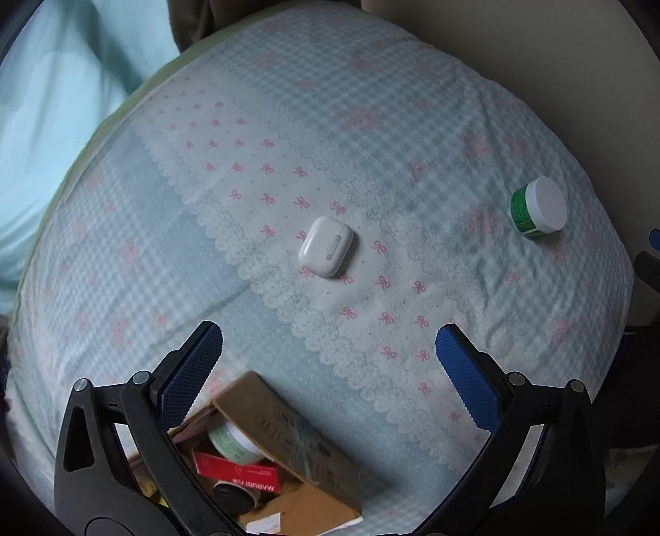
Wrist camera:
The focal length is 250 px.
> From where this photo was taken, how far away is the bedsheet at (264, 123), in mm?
About 293 millimeters
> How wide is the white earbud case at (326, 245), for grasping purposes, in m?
About 0.046 meters
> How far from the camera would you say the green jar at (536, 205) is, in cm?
About 21.8 centimeters
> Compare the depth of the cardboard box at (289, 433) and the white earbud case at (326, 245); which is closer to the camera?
The cardboard box
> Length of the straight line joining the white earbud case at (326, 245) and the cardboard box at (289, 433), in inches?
About 7.5 inches
